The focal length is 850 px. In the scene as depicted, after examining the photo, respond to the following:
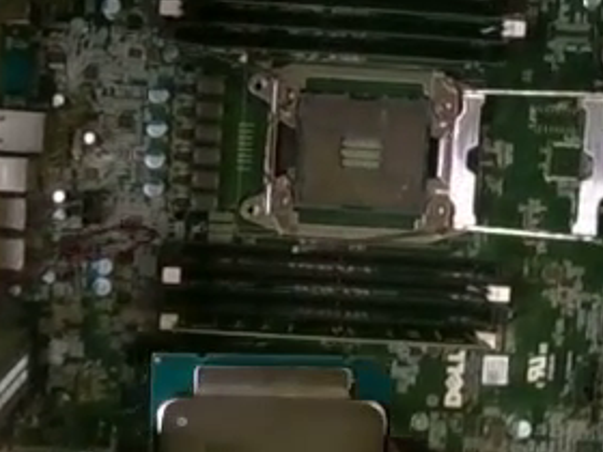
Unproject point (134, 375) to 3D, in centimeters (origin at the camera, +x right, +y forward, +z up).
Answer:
(-7.6, 38.2, -6.8)

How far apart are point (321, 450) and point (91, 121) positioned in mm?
248

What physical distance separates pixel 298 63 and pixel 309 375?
234 millimetres

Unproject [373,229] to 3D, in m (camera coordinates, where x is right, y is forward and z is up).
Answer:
(0.031, 0.386, -0.001)

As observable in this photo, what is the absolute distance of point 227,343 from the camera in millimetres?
377

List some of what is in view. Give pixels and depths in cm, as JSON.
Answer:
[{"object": "socket", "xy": [352, 153], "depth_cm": 38.2}]

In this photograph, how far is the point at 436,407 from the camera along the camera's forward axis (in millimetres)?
399

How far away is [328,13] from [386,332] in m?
0.144

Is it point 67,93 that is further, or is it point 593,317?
point 593,317

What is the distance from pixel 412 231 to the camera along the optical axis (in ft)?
1.274

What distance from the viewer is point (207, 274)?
378mm

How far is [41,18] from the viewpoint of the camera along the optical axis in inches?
14.33

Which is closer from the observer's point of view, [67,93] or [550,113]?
[67,93]

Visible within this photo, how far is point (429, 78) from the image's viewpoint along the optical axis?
38.3cm

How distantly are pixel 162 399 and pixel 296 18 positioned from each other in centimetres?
24.9

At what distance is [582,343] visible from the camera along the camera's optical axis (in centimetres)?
40.3

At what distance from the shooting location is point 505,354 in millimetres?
400
